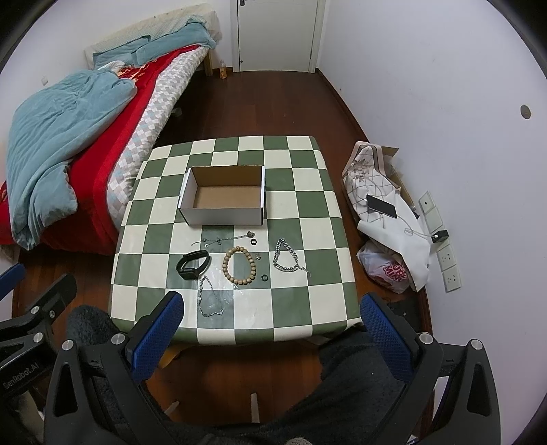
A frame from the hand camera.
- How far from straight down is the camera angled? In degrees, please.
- 30°
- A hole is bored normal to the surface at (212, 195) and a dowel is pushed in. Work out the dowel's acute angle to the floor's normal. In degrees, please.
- 1°
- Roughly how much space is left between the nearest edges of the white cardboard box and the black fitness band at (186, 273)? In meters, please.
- 0.06 m
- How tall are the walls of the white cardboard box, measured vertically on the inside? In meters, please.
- 0.07 m
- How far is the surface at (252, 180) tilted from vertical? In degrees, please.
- 8°
